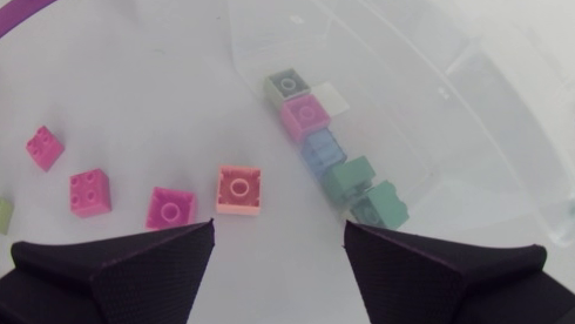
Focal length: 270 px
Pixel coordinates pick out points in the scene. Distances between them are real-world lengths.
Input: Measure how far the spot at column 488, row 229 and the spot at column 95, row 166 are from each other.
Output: 41.4 cm.
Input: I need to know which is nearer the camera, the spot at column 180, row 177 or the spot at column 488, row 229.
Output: The spot at column 180, row 177.
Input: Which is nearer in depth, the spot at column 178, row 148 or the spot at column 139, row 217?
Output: The spot at column 139, row 217.
